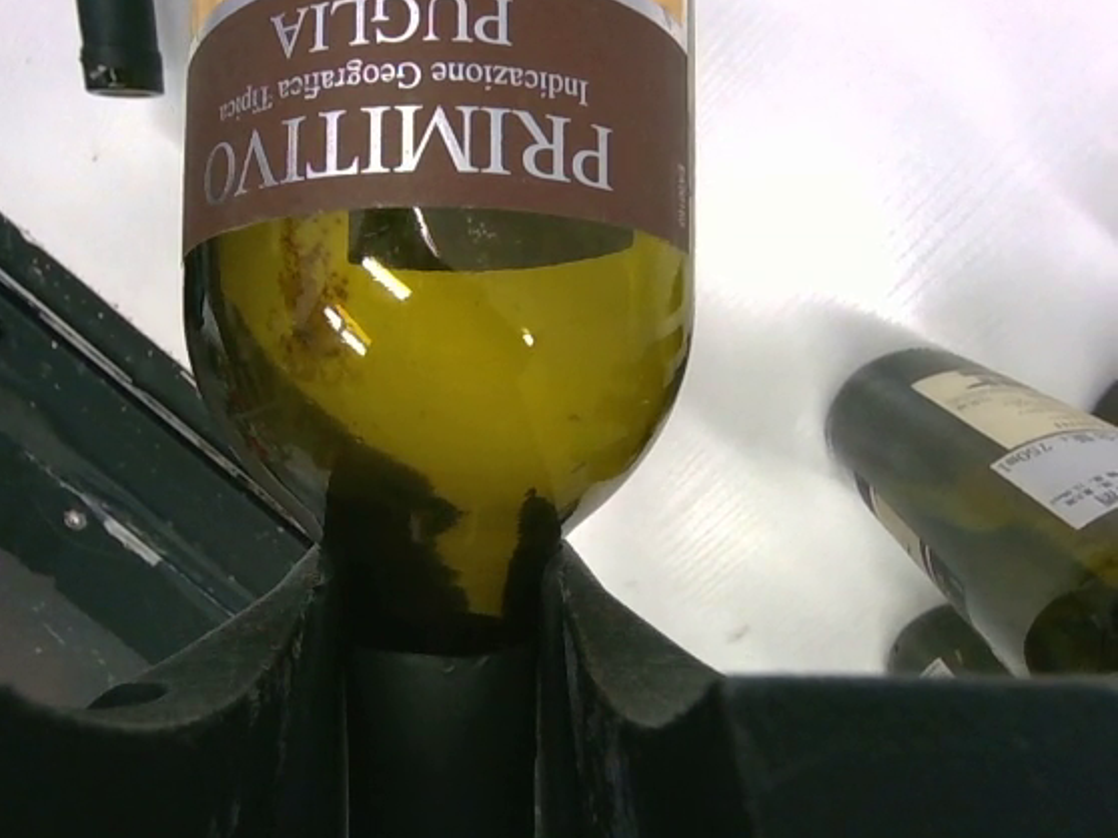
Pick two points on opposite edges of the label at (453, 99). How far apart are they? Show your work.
Physical span ≈ 6.3 cm
Edges: (188, 101), (687, 99)
Span in pixels = √((687 - 188)² + (101 - 99)²) = 499 px
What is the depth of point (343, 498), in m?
0.101
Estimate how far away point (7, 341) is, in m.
0.404
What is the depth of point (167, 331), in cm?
39.1
